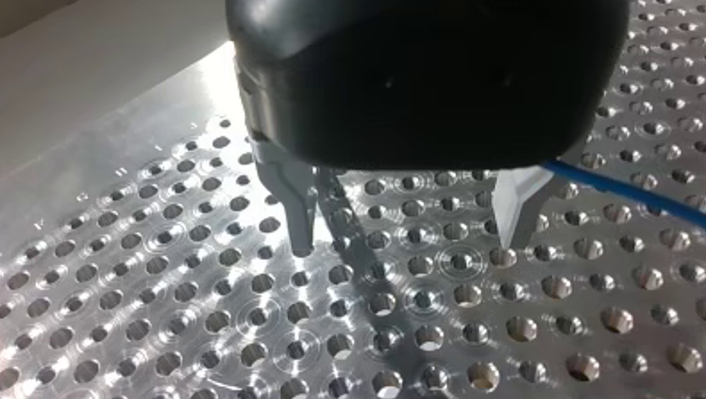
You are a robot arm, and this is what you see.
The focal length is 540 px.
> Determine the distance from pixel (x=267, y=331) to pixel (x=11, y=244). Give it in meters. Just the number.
0.13
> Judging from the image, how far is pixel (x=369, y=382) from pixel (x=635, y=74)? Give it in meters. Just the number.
0.18
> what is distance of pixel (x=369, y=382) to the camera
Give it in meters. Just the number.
0.16
